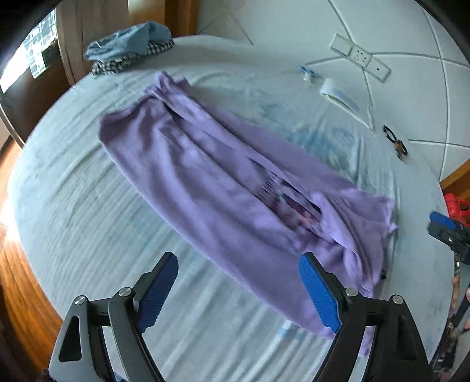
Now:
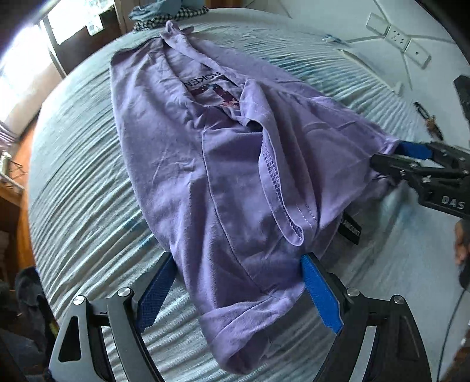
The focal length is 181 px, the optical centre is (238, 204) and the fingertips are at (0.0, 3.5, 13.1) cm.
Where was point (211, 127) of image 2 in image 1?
[308, 247]
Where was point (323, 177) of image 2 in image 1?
[371, 260]
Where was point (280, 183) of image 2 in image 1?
[361, 276]
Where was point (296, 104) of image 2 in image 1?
[347, 208]
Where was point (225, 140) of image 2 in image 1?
[327, 260]
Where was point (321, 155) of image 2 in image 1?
[370, 250]
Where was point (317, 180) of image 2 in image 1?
[370, 264]
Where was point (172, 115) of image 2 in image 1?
[271, 241]
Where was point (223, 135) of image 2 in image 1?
[323, 256]
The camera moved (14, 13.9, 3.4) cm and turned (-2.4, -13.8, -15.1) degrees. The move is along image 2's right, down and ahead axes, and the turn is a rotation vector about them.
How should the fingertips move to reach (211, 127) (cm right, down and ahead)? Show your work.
Match in image 1: (308, 247)
Lens distortion: too large to triangulate
Depth by eye ≈ 14.4 cm
Right of the camera ≈ -2.3 cm
Down from the camera ≈ -6.6 cm
Offset = (right, down, depth) − fingertips = (-2.3, -6.6, 14.4) − (0.0, 3.5, 13.1) = (-2.3, -10.1, 1.3) cm
Between the fingers? no
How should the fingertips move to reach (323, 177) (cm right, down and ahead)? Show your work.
Match in image 1: (371, 260)
Lens distortion: too large to triangulate
Depth by eye ≈ 11.9 cm
Right of the camera ≈ 6.1 cm
Down from the camera ≈ -2.0 cm
Offset = (right, down, depth) − fingertips = (6.1, -2.0, 11.9) − (0.0, 3.5, 13.1) = (6.1, -5.5, -1.2) cm
Between the fingers? no
